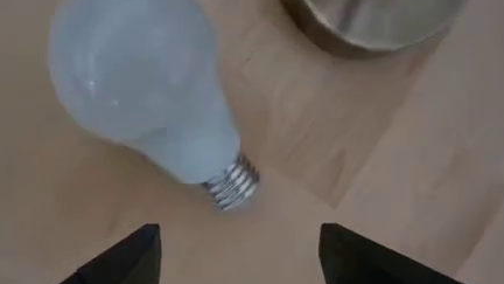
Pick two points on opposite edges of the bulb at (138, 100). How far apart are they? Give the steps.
Physical size ~ 4.9 cm
Edges: (75, 120), (217, 76)
Apparent size = sqrt((217 - 75)**2 + (120 - 76)**2) = 149 px
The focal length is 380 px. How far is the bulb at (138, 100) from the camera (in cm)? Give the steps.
Distance = focal length * physical size / apparent size = 380 * 4.9 / 149 = 12.5 cm
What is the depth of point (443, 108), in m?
0.197
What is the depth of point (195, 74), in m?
0.119
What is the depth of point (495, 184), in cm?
20.8
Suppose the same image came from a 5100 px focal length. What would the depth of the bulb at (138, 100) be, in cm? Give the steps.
Distance = focal length * physical size / apparent size = 5100 * 4.9 / 149 = 167.7 cm
